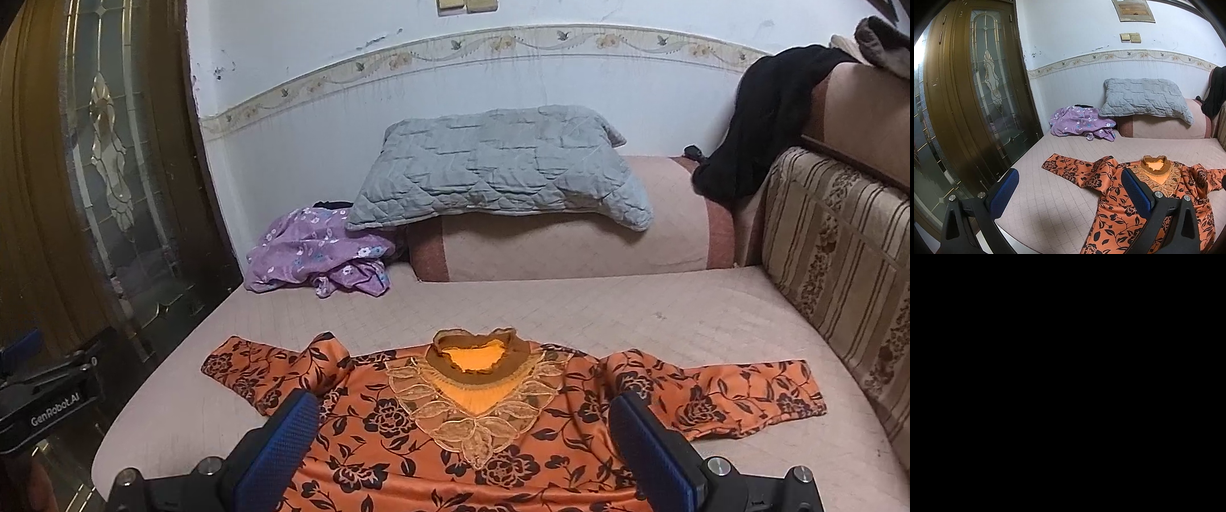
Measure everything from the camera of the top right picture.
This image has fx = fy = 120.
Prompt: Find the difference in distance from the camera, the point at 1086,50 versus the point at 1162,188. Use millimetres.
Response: Roughly 584 millimetres farther from the camera.

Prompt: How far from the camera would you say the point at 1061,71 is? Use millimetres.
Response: It's about 1060 millimetres away.

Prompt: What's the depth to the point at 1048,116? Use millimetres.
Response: Somewhere near 1348 millimetres.

